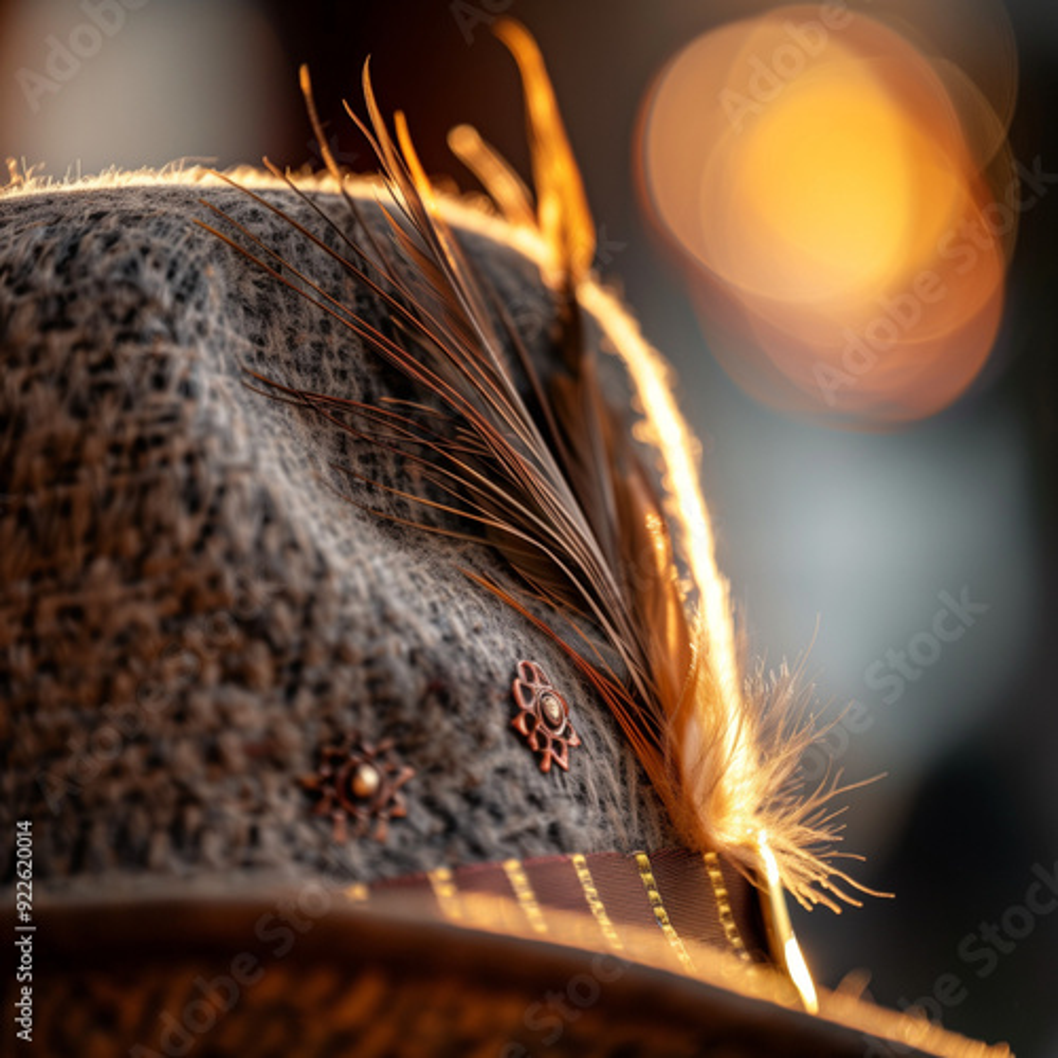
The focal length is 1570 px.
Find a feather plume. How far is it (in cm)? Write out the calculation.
Location: (572, 485)
Opposite edges: (305, 73), (807, 904)
Size in pixels = √((807 − 305)² + (904 − 73)²) = 971 px
Real size ≈ 15.2 cm
Depth = focal length × real size ÷ size in pixels = 1570 × 15.2 ÷ 971 = 24.6 cm
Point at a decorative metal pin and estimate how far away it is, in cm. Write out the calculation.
Location: (542, 716)
Opposite edges: (523, 661), (566, 771)
Size in pixels = √((566 − 523)² + (771 − 661)²) = 118 px
Real size ≈ 1.6 cm
Depth = focal length × real size ÷ size in pixels = 1570 × 1.6 ÷ 118 = 21.3 cm
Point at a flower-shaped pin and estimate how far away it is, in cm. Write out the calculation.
Location: (358, 788)
Opposite edges: (352, 737), (377, 841)
Size in pixels = √((377 − 352)² + (841 − 737)²) = 107 px
Real size ≈ 1.3 cm
Depth = focal length × real size ÷ size in pixels = 1570 × 1.3 ÷ 107 = 19.1 cm
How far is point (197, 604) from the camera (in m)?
0.19
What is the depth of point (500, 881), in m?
0.19
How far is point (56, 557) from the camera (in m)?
0.19
